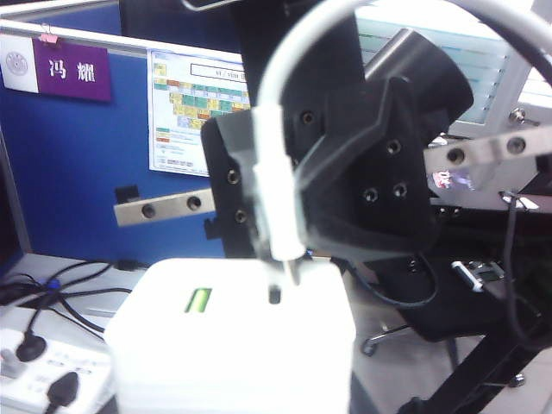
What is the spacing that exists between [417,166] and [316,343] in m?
0.08

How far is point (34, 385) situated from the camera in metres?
0.50

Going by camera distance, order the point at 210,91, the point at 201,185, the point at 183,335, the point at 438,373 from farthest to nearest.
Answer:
the point at 438,373, the point at 201,185, the point at 210,91, the point at 183,335

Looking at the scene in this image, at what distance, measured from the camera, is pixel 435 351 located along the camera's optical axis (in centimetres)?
170.0

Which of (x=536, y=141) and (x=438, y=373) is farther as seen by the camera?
(x=438, y=373)

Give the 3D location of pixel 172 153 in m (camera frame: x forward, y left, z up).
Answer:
(0.691, 0.194, 0.096)

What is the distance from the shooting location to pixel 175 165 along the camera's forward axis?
2.300 feet

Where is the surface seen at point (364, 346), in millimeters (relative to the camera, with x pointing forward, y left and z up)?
(1625, -336, -571)

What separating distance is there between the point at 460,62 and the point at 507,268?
5.827 feet

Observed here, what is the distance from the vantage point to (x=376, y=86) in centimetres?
13.1

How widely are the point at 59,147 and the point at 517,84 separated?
1.88 meters

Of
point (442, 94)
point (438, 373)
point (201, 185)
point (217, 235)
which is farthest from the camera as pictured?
point (438, 373)

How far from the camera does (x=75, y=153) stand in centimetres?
70.1

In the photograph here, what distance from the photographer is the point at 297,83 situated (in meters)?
0.15

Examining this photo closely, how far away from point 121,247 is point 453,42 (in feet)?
5.46

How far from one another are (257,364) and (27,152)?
78.5 centimetres

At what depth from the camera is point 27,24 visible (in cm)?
59.7

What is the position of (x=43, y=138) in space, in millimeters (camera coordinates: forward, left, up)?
(689, 419, 122)

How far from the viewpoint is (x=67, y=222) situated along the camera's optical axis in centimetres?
77.5

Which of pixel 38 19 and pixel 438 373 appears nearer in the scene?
pixel 38 19

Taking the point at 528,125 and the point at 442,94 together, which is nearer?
the point at 442,94

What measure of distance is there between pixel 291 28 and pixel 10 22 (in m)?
0.66

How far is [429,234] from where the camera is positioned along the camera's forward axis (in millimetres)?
140
